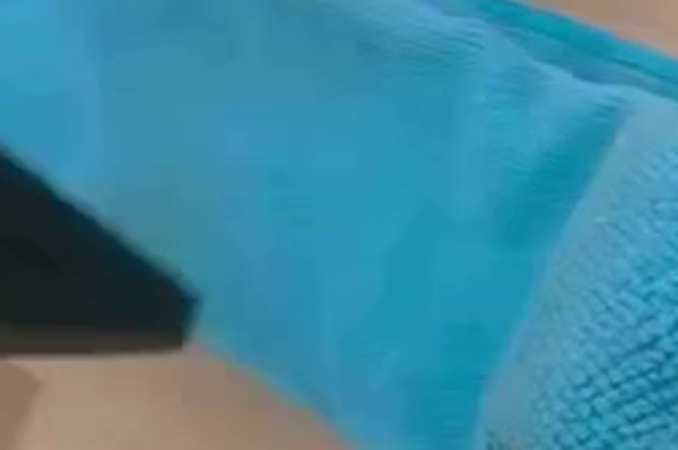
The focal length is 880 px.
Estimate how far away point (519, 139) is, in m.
0.174
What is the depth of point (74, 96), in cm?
22.7
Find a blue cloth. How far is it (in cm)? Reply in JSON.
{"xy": [516, 237], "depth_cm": 17.7}
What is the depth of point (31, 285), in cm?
12.6
